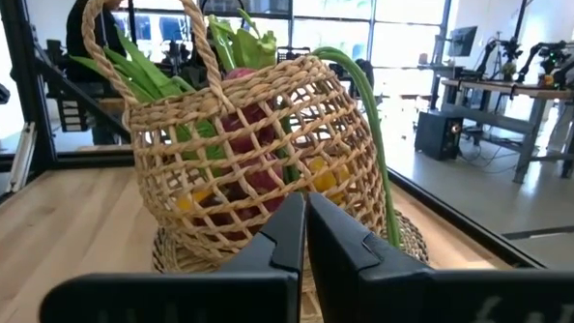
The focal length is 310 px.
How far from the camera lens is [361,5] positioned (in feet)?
14.513

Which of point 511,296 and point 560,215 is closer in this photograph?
point 511,296

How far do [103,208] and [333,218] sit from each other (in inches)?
21.33

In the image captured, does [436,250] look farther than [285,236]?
Yes

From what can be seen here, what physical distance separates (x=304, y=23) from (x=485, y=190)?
3150mm

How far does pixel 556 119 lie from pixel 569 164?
1.553 feet

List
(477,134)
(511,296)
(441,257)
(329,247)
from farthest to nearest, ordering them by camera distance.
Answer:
(477,134) > (441,257) > (329,247) > (511,296)

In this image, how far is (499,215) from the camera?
2.383 metres

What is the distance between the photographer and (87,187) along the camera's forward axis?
59.4 centimetres

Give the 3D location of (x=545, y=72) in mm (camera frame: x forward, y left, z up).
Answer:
(3025, -2479, 858)

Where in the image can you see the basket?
[255,139]

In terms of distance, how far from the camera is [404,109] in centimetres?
452.4

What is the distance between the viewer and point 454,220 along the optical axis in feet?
1.599

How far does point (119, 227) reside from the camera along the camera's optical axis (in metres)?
0.465

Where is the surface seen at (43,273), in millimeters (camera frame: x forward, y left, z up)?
(364, 288, -132)

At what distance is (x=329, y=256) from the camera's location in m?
0.077

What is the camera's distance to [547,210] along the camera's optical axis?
247.7cm

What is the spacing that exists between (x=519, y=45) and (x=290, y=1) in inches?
111.29
